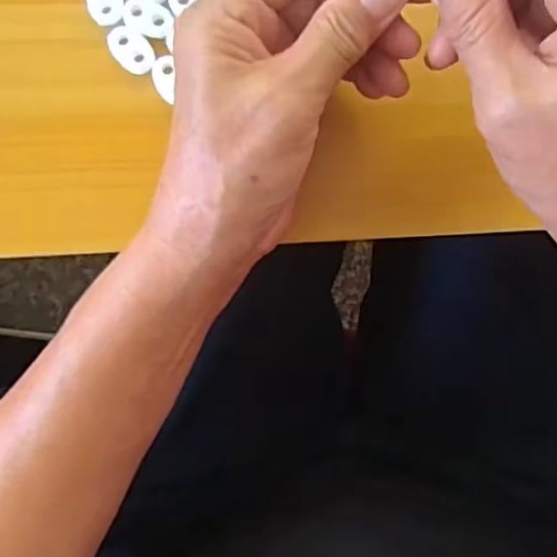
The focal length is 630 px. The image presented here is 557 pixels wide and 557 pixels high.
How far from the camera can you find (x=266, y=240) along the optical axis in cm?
25.2

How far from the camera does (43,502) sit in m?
0.249

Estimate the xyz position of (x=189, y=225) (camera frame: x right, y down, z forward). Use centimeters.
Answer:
(-3.1, -2.0, 23.1)

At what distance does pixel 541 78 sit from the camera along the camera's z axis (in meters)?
0.200

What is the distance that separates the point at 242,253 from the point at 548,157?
116mm

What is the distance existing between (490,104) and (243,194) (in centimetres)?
9.2

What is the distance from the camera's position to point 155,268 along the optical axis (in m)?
0.237

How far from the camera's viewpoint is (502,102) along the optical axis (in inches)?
8.10

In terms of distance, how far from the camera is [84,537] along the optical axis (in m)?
0.276

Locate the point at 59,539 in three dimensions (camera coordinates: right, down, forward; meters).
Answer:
(-0.084, 0.101, 0.260)

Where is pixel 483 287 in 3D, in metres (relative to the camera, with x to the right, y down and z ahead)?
(0.137, 0.005, 0.409)

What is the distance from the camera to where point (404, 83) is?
0.808ft

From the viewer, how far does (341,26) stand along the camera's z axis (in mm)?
222

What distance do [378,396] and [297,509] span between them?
95 mm

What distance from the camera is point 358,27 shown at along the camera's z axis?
8.80 inches
